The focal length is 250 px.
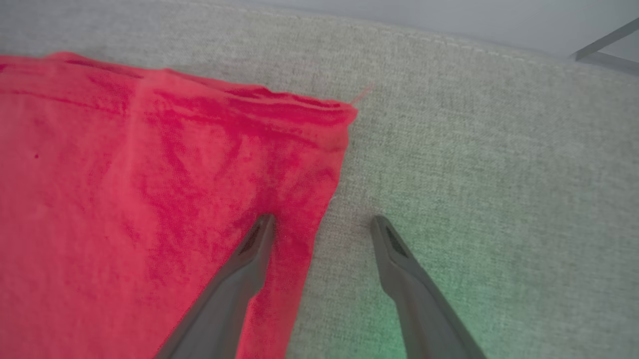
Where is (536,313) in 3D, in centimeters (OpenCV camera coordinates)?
(9.7, 5.9, 10.5)

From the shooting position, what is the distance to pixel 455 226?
111mm

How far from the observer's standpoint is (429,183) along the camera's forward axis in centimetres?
11.2

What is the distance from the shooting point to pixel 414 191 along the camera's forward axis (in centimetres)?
10.9

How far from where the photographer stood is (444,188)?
0.11 metres

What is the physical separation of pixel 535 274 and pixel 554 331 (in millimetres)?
29

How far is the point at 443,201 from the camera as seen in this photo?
0.370 feet

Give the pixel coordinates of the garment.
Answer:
(150, 199)

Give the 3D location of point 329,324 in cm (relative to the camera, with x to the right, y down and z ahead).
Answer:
(0.5, 6.1, 10.4)

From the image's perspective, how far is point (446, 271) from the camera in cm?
10.9

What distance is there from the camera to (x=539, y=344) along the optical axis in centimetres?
10.5

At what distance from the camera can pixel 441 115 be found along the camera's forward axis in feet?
0.39
